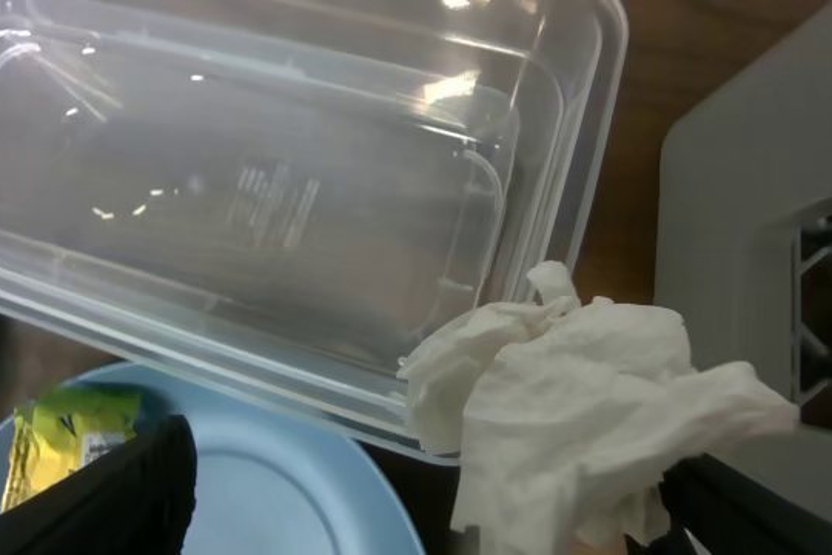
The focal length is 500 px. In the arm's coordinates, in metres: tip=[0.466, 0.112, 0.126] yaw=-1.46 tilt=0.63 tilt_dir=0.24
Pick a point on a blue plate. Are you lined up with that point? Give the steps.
Blue plate: at (295, 495)
Going straight down, the gripper lands at: (419, 410)
Error right in the image ≈ -0.054 m
Error up in the image ≈ -0.037 m
Image right, in the arm's axes = (cos(yaw), sin(yaw)) = (cos(-1.46), sin(-1.46)) = (0.111, -0.994)
Image up, in the arm's axes = (-sin(yaw), cos(yaw)) = (0.994, 0.111)
Move = error right × image right + error up × image up = -0.054 × (0.111, -0.994) + (-0.037) × (0.994, 0.111) = (-0.043, 0.050) m
New position = tip + move = (0.466, 0.112) + (-0.043, 0.050) = (0.423, 0.162) m
Length of the move = √((-0.043)² + 0.050²) = 0.066 m
Lined up (within 0.02 m)? 0.066 ≥ 0.02, so no
